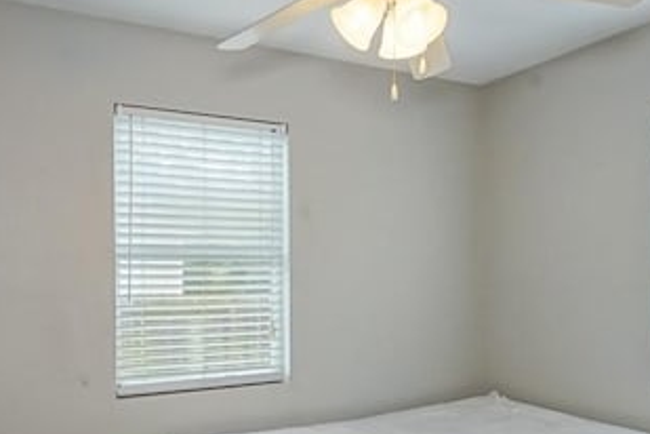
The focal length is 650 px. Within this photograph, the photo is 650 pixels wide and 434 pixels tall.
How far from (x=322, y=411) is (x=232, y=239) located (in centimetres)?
106

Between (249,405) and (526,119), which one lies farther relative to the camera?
(526,119)

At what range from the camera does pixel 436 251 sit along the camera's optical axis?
13.1 ft

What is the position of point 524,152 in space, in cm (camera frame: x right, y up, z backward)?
(118, 37, -394)

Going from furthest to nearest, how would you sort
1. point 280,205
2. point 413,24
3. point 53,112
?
1. point 280,205
2. point 53,112
3. point 413,24

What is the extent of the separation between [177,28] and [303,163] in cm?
92

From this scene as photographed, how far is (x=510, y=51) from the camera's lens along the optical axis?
11.9 ft

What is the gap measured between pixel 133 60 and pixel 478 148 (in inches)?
87.0

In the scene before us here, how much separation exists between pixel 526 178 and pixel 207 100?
1915 millimetres

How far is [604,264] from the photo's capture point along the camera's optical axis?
3.40 metres

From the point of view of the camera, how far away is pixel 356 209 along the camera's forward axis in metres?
3.72

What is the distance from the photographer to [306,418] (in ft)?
11.2

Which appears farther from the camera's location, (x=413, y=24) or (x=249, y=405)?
(x=249, y=405)

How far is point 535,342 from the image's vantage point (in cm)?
377

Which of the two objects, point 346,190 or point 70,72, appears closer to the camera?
point 70,72

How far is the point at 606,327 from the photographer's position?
3.36 m

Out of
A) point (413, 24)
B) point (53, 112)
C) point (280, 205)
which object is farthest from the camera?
point (280, 205)

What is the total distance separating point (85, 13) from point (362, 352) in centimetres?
223

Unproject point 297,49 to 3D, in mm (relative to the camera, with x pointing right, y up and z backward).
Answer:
(-147, 873, -3537)

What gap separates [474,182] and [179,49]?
2.01 meters

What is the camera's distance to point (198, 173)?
3274 millimetres

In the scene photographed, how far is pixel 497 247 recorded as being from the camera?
4.08 metres

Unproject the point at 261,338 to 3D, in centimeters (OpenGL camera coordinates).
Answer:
(-33, -65, -340)
